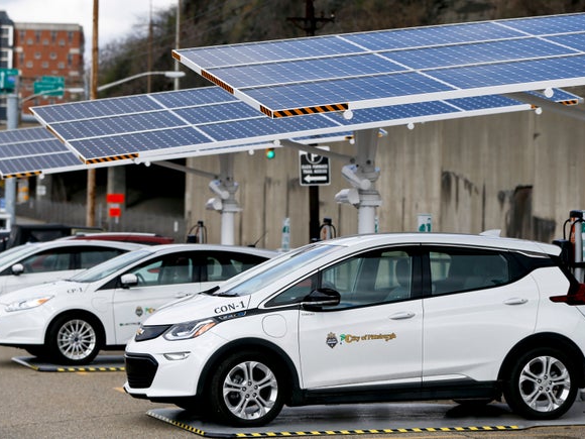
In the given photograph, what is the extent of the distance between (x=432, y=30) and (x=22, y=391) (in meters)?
7.57

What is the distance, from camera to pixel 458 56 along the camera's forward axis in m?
14.4

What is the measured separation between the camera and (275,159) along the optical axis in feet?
145

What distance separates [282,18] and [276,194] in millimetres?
27298

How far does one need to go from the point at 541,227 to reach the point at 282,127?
10984mm

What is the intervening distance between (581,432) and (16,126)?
125ft

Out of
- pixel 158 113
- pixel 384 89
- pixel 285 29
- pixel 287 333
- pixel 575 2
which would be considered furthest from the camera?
pixel 285 29

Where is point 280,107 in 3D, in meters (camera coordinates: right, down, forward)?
(-0.12, -1.16, 12.19)

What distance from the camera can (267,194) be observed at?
1771 inches

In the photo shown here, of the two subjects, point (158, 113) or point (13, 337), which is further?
point (158, 113)

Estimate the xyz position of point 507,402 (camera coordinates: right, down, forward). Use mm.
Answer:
(1943, 1647, 10667)

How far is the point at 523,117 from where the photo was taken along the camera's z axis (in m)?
29.4

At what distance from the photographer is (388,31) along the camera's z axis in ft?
53.4

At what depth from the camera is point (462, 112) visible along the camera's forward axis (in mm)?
17900

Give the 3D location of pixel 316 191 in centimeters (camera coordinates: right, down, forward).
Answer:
(63, -75, 3147)

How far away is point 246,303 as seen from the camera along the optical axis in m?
10.0

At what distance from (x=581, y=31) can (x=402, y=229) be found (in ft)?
67.3

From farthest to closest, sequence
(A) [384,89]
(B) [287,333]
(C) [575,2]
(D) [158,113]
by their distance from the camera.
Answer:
(C) [575,2], (D) [158,113], (A) [384,89], (B) [287,333]

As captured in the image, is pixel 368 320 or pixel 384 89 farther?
pixel 384 89

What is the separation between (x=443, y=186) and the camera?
33.3m

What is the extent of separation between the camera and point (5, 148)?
89.5 ft

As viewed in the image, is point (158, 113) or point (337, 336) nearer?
point (337, 336)

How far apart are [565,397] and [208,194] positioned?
134 ft
